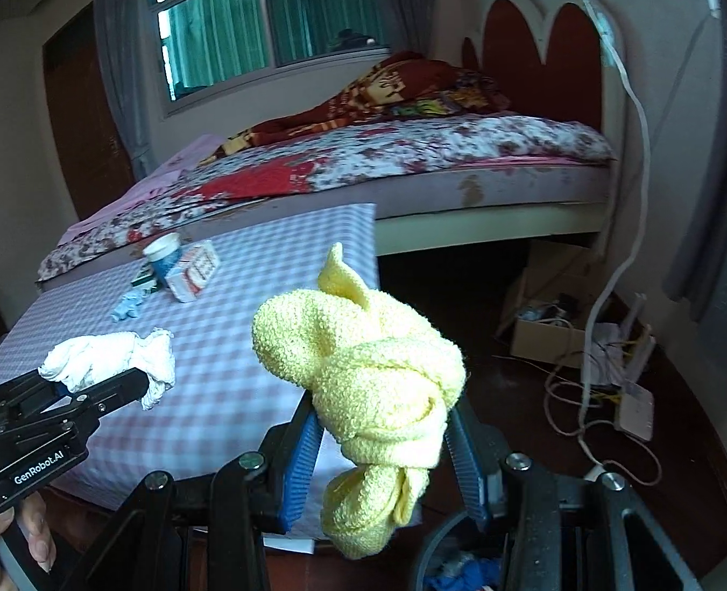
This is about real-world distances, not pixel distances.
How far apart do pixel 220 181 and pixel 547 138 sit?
0.830 m

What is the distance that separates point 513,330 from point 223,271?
0.708 metres

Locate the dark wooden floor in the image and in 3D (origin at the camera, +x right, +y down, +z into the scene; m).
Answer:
(535,399), at (0.409, 0.246, 0.686)

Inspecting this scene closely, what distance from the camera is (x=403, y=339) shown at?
0.326 ft

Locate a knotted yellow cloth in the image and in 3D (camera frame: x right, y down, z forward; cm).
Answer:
[373,388], at (0.3, 2.5, 8.8)

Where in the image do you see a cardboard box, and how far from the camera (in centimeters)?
(545, 329), 72.6 centimeters

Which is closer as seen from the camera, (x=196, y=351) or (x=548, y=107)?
(x=196, y=351)

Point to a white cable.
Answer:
[644,168]

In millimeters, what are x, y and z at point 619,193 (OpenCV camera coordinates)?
(722, -306, 704)

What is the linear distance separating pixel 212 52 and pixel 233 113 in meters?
0.564

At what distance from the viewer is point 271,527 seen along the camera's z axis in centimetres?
6.0

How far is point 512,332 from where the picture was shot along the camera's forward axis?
0.820m

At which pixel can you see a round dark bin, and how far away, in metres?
[432, 550], 0.291 metres

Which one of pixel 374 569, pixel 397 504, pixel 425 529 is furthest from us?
pixel 425 529

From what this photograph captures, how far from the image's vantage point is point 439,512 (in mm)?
524

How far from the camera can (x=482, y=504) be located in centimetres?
6.2

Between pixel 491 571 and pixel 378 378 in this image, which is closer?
pixel 378 378

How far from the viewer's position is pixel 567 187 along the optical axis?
70.4 centimetres

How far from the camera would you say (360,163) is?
2.293ft

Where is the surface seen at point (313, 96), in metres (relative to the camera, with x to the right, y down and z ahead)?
(-0.332, -1.271, 1.818)

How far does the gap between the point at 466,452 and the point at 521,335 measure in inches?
30.59

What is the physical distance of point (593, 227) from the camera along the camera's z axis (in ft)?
2.566
